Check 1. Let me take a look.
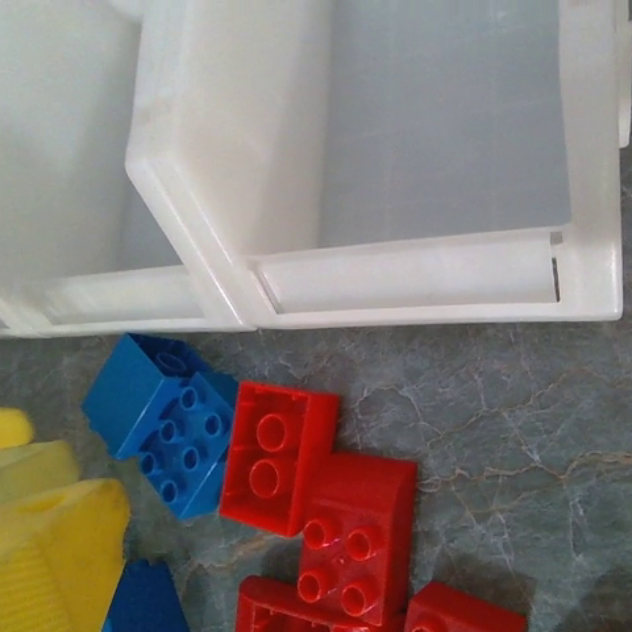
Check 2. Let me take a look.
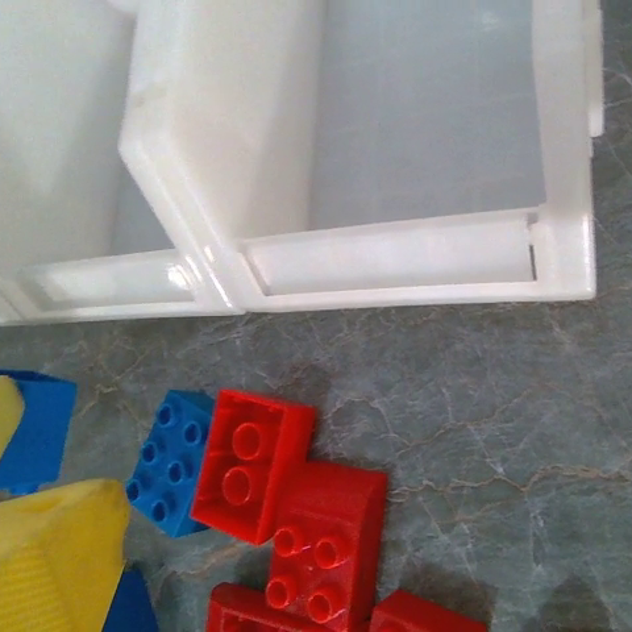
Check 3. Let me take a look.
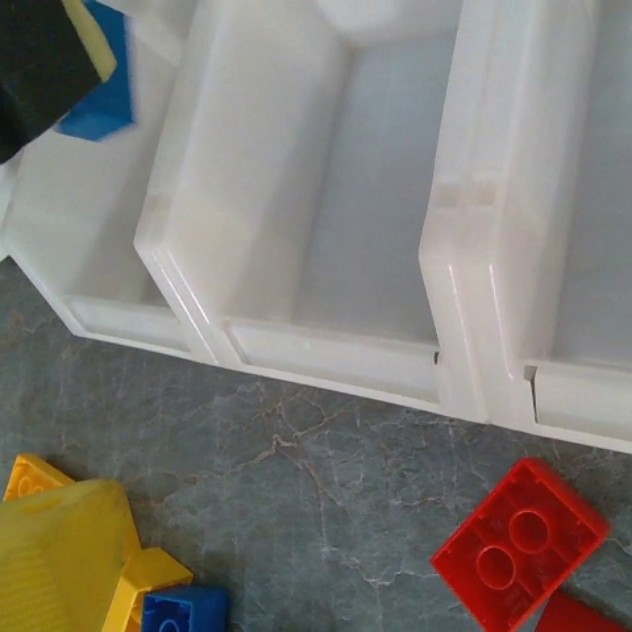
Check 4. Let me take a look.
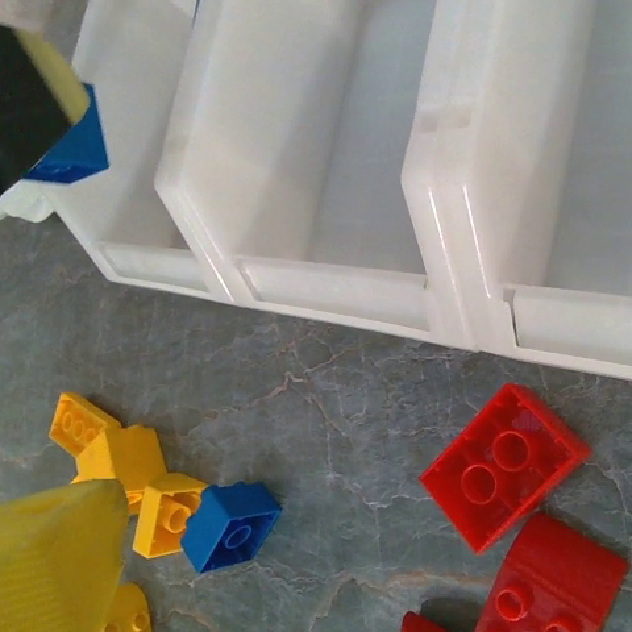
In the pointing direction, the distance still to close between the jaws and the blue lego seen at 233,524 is 4 in.
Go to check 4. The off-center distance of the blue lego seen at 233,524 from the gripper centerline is 3 in left.
